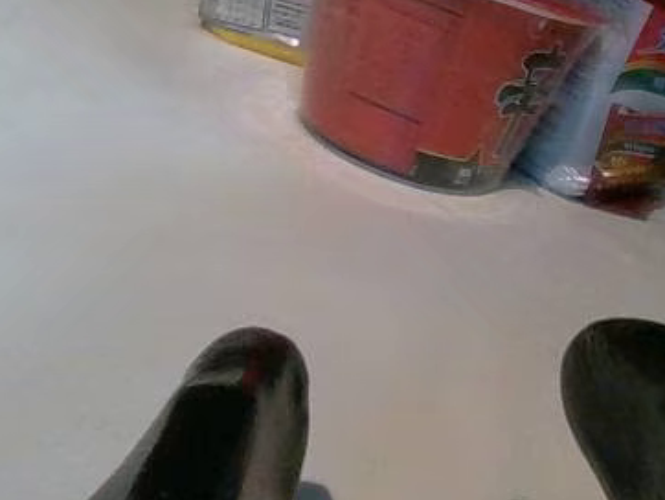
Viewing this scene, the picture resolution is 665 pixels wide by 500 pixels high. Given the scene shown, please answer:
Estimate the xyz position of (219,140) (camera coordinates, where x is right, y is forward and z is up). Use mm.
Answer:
(-45, 307, 43)

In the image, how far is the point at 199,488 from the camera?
67 mm

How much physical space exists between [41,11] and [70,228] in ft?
0.679

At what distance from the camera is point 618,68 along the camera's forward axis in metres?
0.337

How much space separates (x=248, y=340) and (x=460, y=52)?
217mm

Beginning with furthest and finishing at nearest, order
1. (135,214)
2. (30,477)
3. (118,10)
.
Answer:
(118,10) > (135,214) > (30,477)

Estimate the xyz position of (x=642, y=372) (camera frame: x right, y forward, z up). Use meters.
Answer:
(0.036, 0.084, -0.014)

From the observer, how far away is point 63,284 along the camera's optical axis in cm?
19.4

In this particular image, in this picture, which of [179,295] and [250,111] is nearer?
[179,295]

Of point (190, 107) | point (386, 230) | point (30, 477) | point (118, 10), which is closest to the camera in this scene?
point (30, 477)

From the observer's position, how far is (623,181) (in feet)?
1.198

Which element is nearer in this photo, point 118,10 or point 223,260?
point 223,260

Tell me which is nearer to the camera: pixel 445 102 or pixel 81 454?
pixel 81 454

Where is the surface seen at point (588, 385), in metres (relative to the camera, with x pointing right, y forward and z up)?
(0.034, 0.096, -0.018)

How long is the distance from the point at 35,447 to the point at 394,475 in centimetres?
7.5

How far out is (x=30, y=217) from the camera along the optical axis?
0.713 feet

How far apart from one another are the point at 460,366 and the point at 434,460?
0.143 feet

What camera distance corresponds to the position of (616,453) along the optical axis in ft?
0.290

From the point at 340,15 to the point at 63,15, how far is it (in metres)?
0.159

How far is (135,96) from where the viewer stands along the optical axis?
12.62 inches

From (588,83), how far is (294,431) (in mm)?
293

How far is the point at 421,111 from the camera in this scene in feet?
0.994

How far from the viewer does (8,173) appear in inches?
9.28
